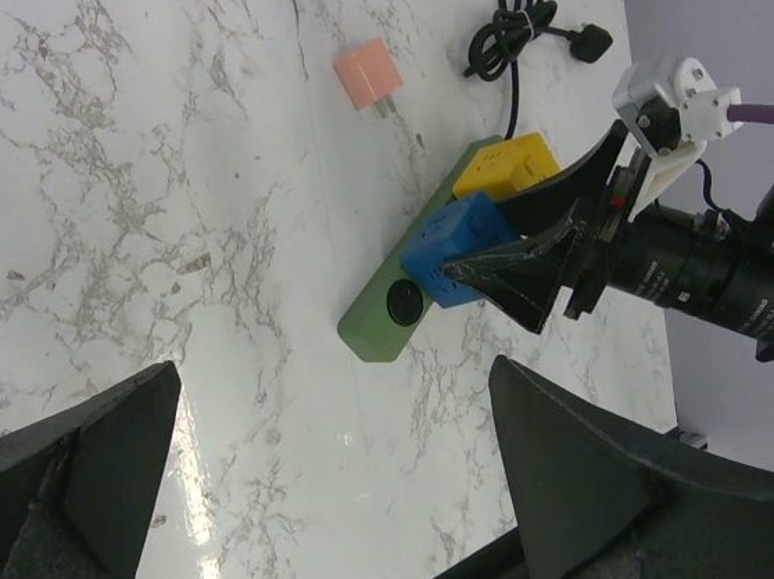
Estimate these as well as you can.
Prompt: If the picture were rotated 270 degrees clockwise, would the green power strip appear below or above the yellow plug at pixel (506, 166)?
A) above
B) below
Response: B)

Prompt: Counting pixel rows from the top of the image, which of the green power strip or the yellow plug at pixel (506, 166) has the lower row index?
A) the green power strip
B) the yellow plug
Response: B)

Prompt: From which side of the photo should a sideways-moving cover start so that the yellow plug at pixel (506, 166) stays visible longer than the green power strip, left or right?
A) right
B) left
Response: B)

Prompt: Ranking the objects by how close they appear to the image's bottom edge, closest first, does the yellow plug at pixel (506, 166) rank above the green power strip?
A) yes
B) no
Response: B)

